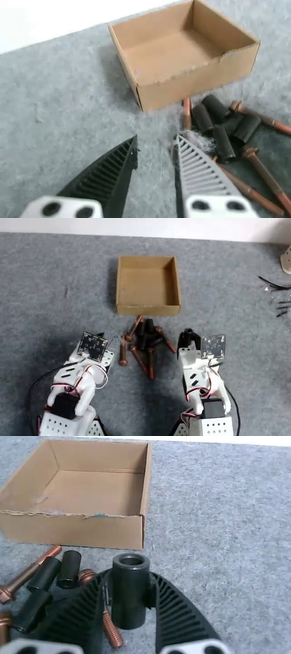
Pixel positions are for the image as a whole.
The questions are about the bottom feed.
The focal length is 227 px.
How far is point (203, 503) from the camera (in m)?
0.30
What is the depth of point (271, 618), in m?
0.19
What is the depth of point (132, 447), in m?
0.32
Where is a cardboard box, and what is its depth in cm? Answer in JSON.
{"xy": [69, 530], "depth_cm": 22.5}
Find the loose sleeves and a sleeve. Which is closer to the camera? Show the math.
Loose sleeves: at (68, 568), depth ≈ 21.3 cm
Sleeve: at (125, 599), depth ≈ 11.7 cm
Compare the depths: 11.7 < 21.3
Answer: sleeve
